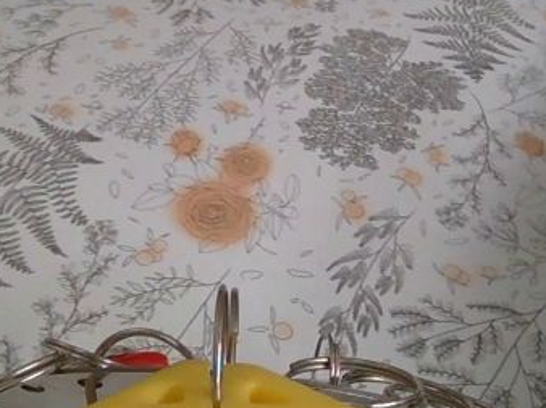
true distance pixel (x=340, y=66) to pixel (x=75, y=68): 18 centimeters.
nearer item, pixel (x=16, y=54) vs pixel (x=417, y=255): Pixel (x=417, y=255).
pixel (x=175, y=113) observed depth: 39 centimeters.
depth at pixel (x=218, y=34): 46 centimeters.
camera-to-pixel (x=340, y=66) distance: 45 centimeters.
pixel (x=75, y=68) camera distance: 41 centimeters.
